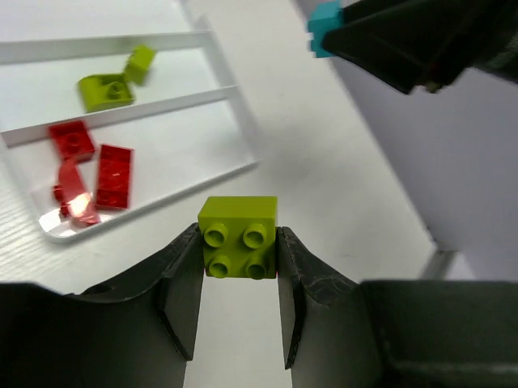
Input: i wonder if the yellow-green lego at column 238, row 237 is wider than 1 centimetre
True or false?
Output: true
